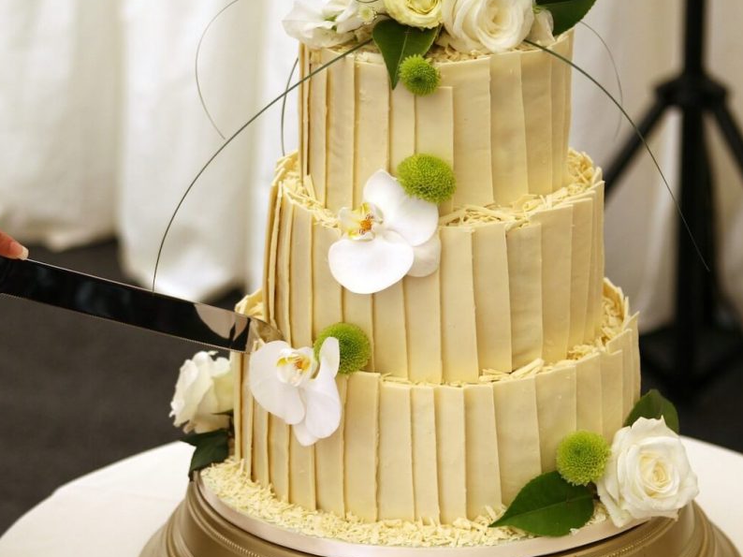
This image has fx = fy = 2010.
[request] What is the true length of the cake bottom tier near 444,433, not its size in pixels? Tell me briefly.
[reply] It comes to about 1.0ft.
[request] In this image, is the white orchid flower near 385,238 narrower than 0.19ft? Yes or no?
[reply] no
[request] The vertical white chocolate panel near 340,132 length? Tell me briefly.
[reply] I'd say 0.4ft.
